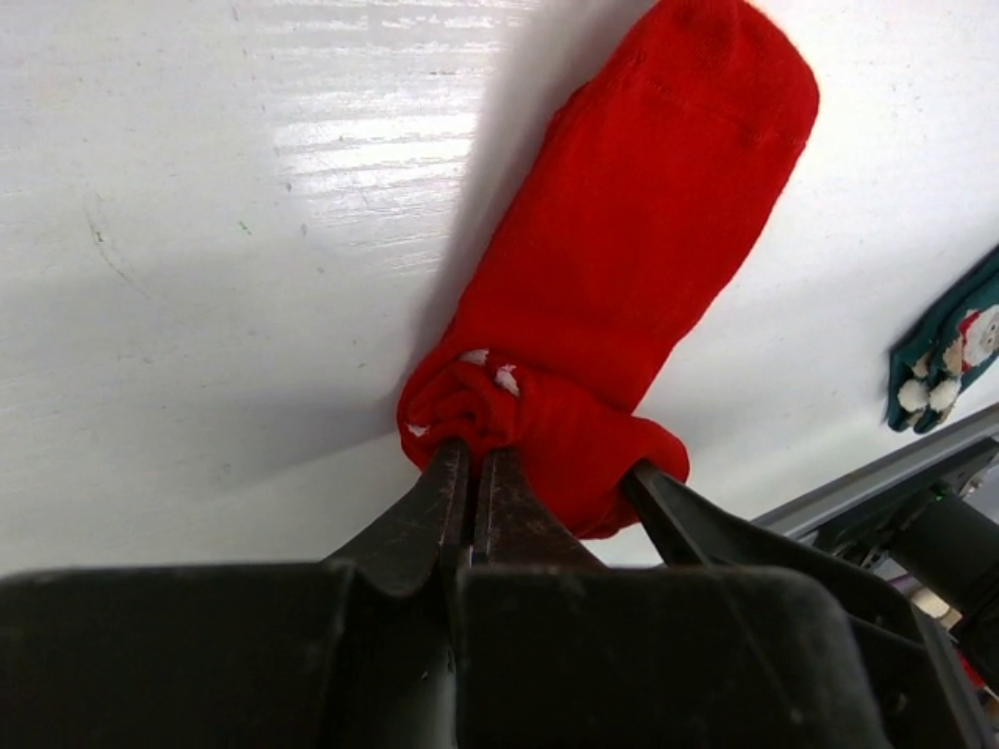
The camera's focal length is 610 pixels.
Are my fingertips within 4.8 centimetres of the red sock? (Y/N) N
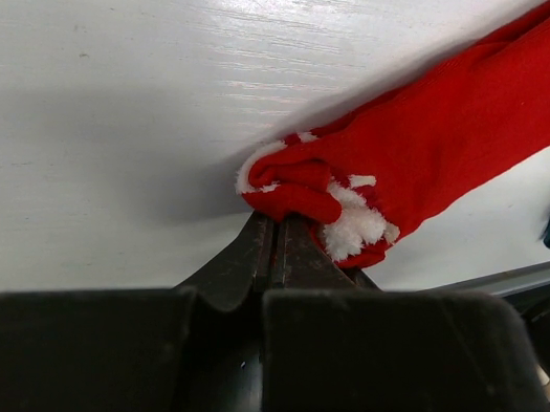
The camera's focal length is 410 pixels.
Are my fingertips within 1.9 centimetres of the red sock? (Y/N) N
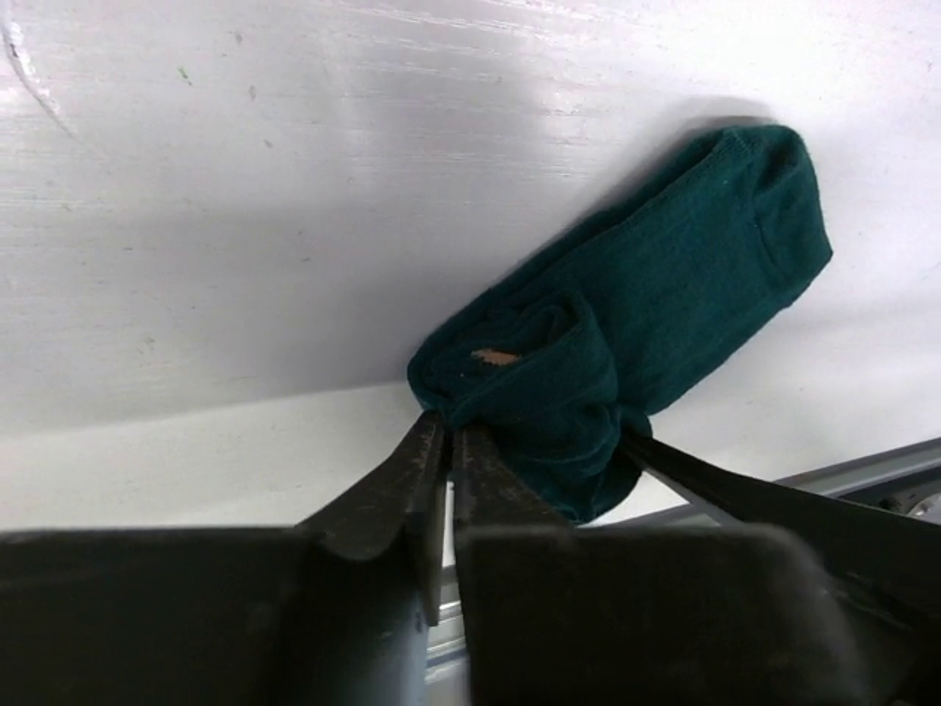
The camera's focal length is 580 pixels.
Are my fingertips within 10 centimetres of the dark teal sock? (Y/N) Y
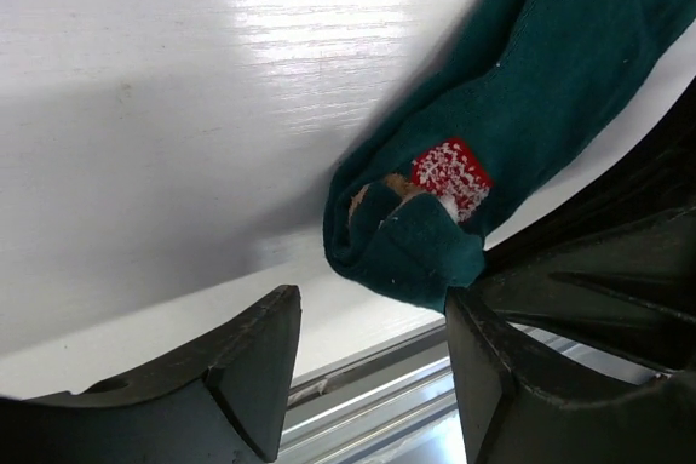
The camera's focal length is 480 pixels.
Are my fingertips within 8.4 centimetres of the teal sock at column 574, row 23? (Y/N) N
